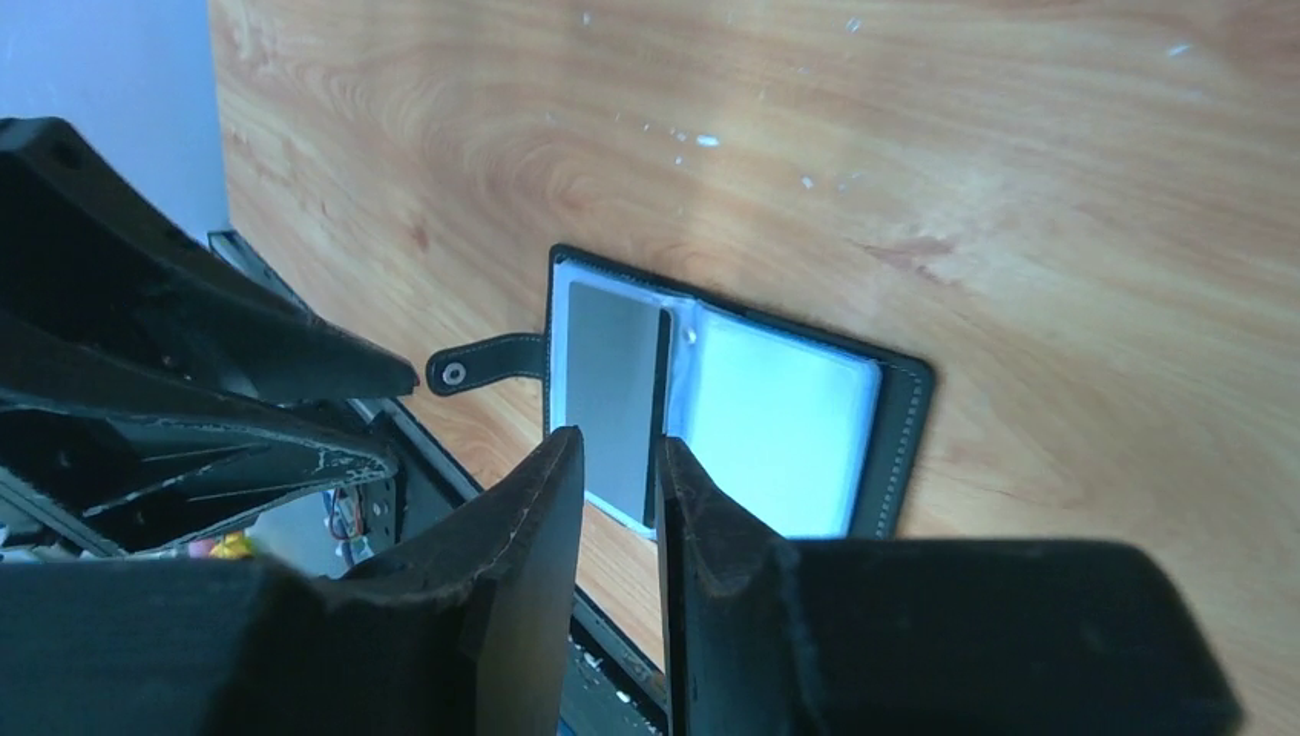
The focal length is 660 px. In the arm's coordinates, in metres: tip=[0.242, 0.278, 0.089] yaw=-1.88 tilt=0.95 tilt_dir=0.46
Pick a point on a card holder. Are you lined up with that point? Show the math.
Card holder: at (791, 402)
Going straight down, the gripper lands at: (782, 383)
Gap right in the picture ≈ 0.003 m
Gap up in the picture ≈ -0.005 m
Picture right, in the arm's axes = (cos(yaw), sin(yaw)) = (cos(-1.88), sin(-1.88)) = (-0.304, -0.953)
Picture up, in the arm's axes = (-sin(yaw), cos(yaw)) = (0.953, -0.304)
Move = gap right × picture right + gap up × picture up = 0.003 × (-0.304, -0.953) + (-0.005) × (0.953, -0.304) = (-0.006, -0.001) m
Target = tip + move = (0.242, 0.278) + (-0.006, -0.001) = (0.236, 0.277) m
Distance to move = √((-0.006)² + (-0.001)²) = 0.006 m
Lined up (within 0.02 m)? 0.006 < 0.02, so yes
